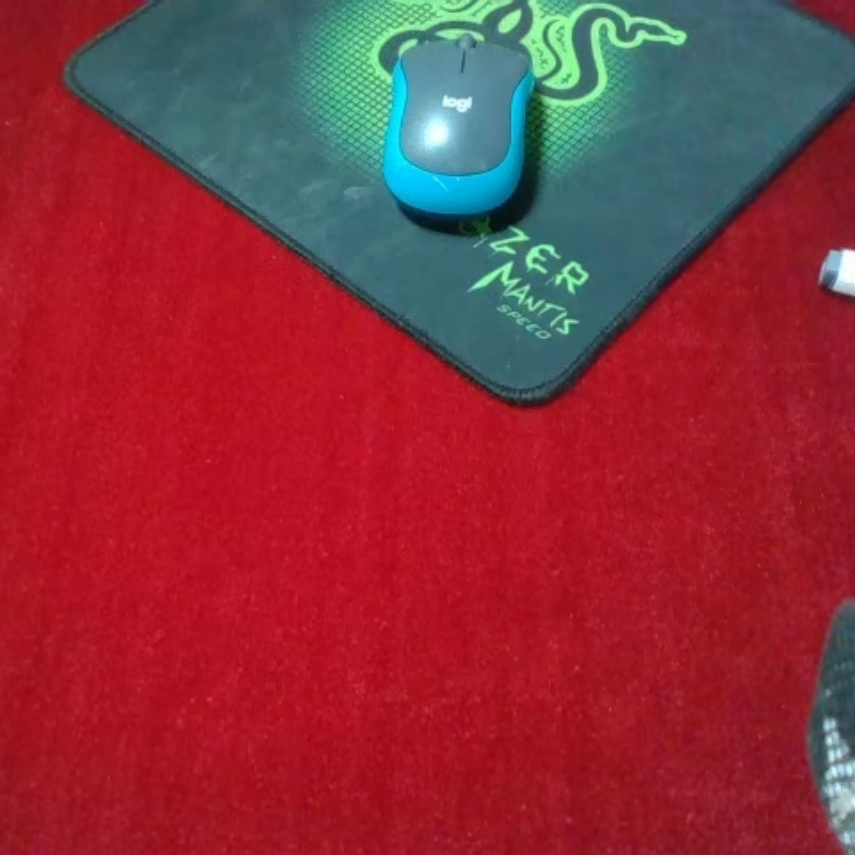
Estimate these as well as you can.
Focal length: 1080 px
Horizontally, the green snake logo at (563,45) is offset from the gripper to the right.
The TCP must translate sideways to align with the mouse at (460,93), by 5.2 centimetres right.
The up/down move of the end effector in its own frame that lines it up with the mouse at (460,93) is 3.2 centimetres up.
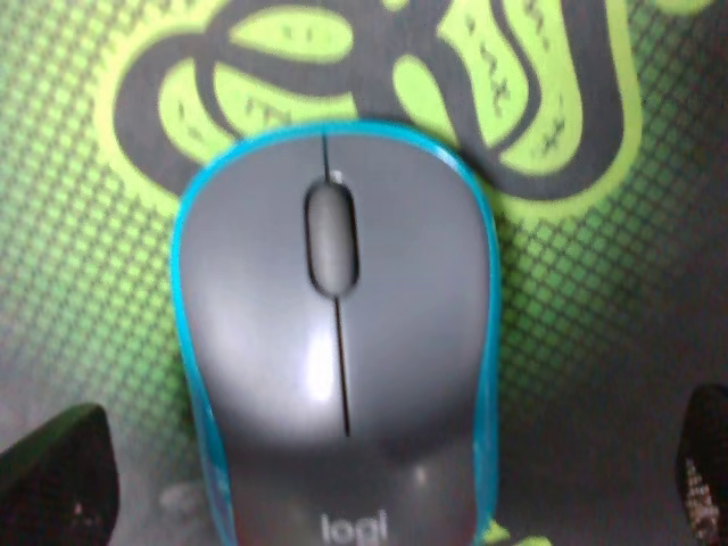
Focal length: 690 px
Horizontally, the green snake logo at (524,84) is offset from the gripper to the right.
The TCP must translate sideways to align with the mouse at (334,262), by 0.9 centimetres left.
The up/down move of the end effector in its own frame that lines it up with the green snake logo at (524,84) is 5.8 centimetres up.
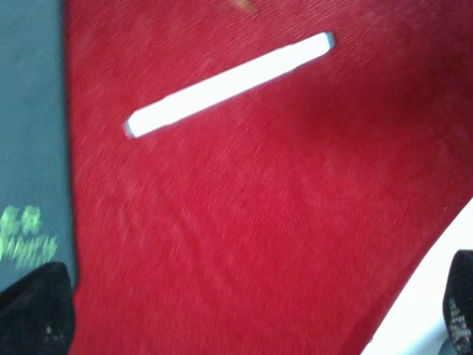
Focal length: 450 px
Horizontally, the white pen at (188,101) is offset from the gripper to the left.
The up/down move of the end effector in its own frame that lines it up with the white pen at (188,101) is 0.3 centimetres up.
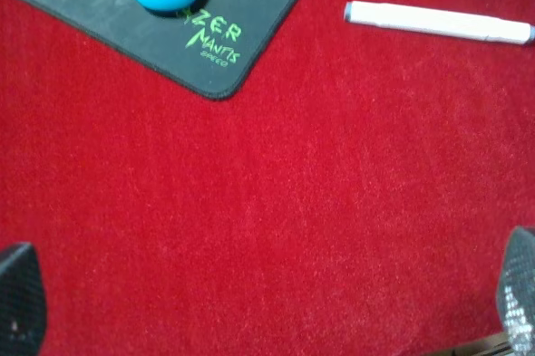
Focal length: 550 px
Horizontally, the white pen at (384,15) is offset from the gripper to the right.
